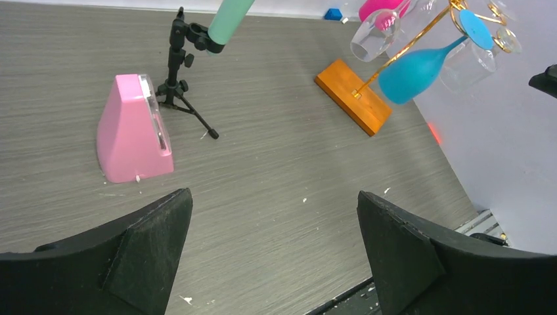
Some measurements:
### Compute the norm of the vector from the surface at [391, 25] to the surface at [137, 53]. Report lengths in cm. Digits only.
50.1

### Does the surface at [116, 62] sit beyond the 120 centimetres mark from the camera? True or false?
false

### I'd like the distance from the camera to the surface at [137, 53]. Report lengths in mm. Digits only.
577

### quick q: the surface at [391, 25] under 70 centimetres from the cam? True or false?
true

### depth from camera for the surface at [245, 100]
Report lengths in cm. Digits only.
63.5

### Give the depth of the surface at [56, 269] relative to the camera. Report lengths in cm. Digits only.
5.8

